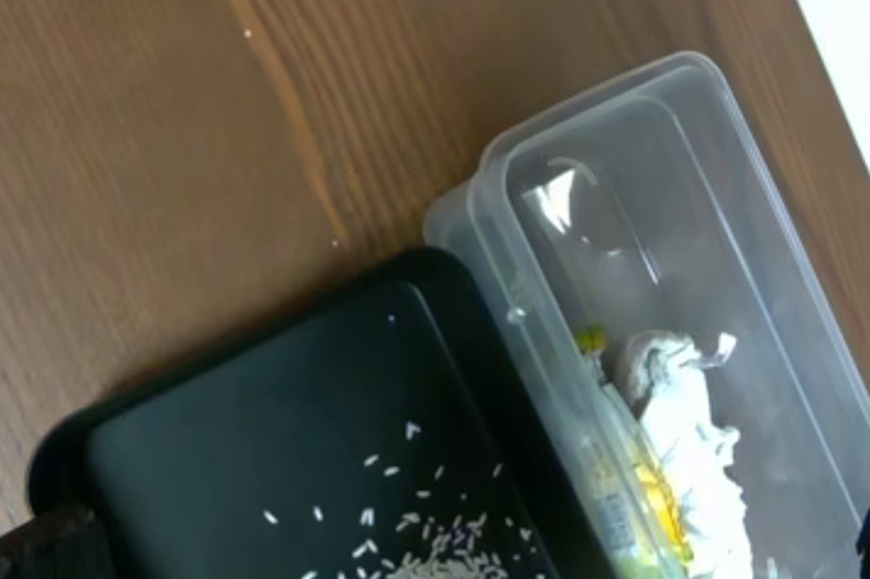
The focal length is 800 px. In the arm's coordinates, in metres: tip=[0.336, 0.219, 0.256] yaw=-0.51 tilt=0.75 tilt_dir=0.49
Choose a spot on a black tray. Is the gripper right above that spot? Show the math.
Black tray: pixel (248, 433)
Going straight down, the gripper lands at: (187, 429)
Offset right in the image ~ 0.024 m
Offset up in the image ~ -0.002 m
Image right, in the arm's axes = (cos(yaw), sin(yaw)) = (cos(-0.51), sin(-0.51)) = (0.873, -0.488)
Image up, in the arm's axes = (-sin(yaw), cos(yaw)) = (0.488, 0.873)
Move = offset right * image right + offset up * image up = 0.024 * (0.873, -0.488) + (-0.002) * (0.488, 0.873) = (0.020, -0.013) m
New position = tip + move = (0.336, 0.219) + (0.020, -0.013) = (0.356, 0.206) m
Distance to move = sqrt(0.020**2 + (-0.013)**2) = 0.024 m
Lined up (within 0.02 m)? 0.024 >= 0.02, so no
